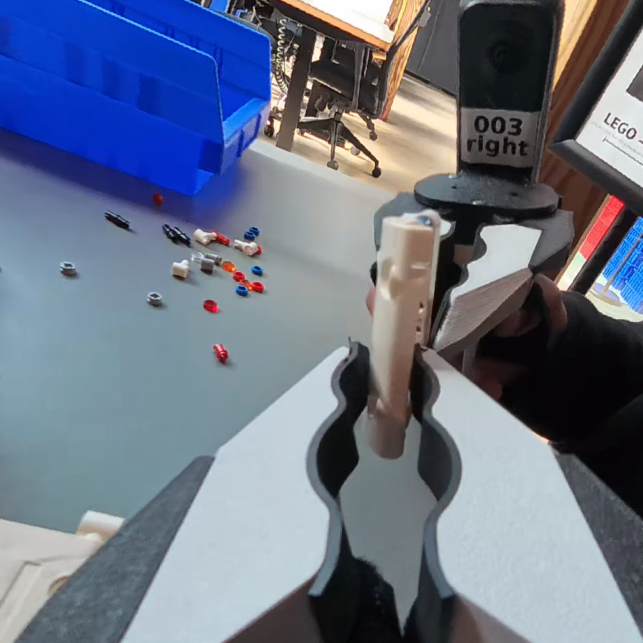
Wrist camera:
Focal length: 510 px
(1) please estimate depth for the point at (308, 242)
[1] 18.0 inches [2] 9.5 inches
Solution: [1] 18.0 inches
(2) If I'm looking through this camera, how far away is the point at (407, 399)?
[1] 2.6 inches [2] 4.9 inches
Solution: [2] 4.9 inches
(3) What's the depth of the point at (412, 175) in this frame?
[1] 156.3 inches [2] 103.1 inches
Solution: [1] 156.3 inches
(4) What distance separates the point at (239, 541) from the camera?
[1] 0.6 inches [2] 1.7 inches [3] 1.0 inches [4] 3.0 inches
Solution: [4] 3.0 inches
(5) what is distance of the point at (536, 409) to the camera
[1] 12.7 inches [2] 8.0 inches
Solution: [1] 12.7 inches
(6) quick q: the point at (562, 419) under 25 inches from the cam?
[1] Yes [2] No
Solution: [1] Yes
(7) distance from camera to the point at (200, 93)?
[1] 23.4 inches [2] 34.1 inches [3] 16.0 inches
Solution: [3] 16.0 inches
